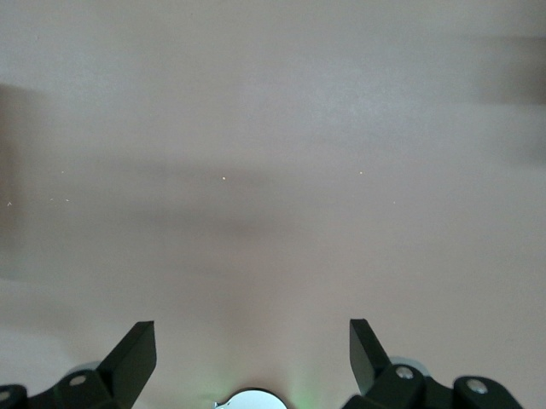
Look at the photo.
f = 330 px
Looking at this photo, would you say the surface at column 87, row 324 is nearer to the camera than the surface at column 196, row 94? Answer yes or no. No
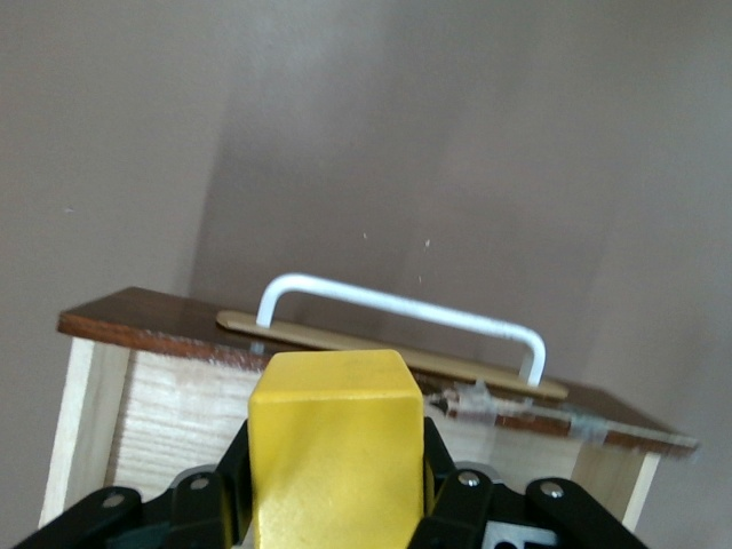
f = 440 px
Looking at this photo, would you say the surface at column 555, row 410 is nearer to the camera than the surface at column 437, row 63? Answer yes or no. Yes
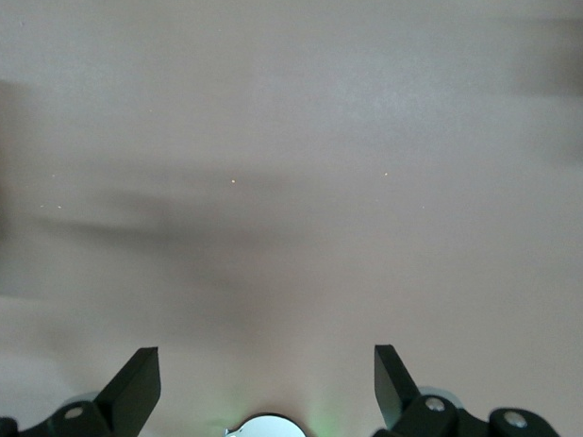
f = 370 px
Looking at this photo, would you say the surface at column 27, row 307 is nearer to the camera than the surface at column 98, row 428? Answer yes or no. No
